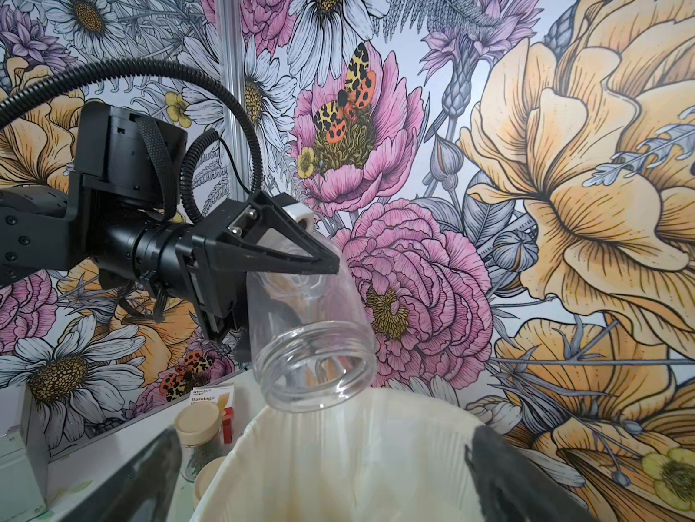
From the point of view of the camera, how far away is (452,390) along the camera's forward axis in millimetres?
476

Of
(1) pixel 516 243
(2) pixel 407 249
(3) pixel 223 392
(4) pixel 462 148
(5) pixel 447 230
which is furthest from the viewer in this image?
(3) pixel 223 392

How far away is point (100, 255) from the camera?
0.210 metres

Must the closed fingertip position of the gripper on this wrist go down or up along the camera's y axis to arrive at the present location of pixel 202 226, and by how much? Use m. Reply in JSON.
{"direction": "up", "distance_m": 0.075}

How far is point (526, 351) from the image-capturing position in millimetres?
401

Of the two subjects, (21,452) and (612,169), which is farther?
(21,452)

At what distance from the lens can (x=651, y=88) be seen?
0.305 meters

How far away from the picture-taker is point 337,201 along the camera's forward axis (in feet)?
1.888

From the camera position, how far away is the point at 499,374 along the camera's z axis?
0.426m

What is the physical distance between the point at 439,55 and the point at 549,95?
0.150m

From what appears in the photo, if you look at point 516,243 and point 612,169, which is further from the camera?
point 516,243

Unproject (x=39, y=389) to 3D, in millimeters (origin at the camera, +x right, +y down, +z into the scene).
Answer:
(-618, 240, 526)

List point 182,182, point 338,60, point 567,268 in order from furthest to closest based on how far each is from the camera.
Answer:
1. point 338,60
2. point 567,268
3. point 182,182

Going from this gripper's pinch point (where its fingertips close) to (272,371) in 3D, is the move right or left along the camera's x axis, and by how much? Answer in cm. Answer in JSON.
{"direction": "left", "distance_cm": 4.1}

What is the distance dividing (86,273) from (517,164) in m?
0.772

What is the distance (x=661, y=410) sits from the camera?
0.329 m

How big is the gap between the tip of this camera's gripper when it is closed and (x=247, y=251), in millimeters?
118

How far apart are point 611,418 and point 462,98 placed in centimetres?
40.3

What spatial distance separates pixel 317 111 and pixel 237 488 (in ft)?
1.864

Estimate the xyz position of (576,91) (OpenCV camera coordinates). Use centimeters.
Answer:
(24.1, -16.7, 33.8)

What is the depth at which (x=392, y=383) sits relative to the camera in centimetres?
55.1

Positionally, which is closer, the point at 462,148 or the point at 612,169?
the point at 612,169

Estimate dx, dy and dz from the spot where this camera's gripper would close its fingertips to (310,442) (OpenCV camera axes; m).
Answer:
(-0.037, 0.140, 0.232)

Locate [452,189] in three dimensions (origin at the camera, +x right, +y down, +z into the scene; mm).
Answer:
(148, -94, 434)

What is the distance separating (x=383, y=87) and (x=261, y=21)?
37.6 cm

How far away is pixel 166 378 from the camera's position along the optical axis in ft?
2.324

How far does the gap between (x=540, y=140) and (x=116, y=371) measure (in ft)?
2.880
